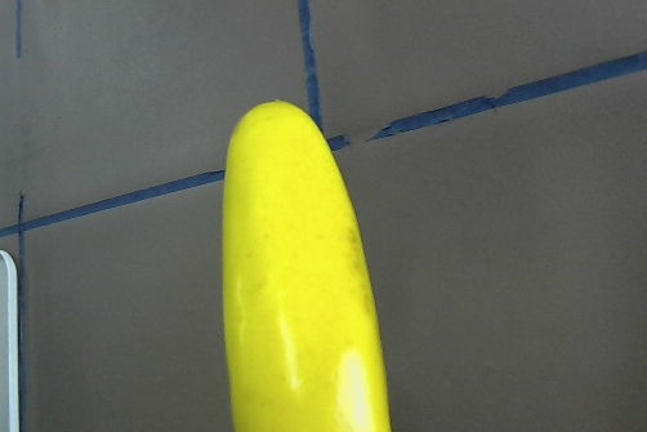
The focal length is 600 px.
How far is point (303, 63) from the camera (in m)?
0.47
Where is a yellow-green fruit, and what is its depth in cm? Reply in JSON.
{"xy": [309, 400], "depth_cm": 13.6}
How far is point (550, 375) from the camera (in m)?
0.34
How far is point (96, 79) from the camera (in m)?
0.62
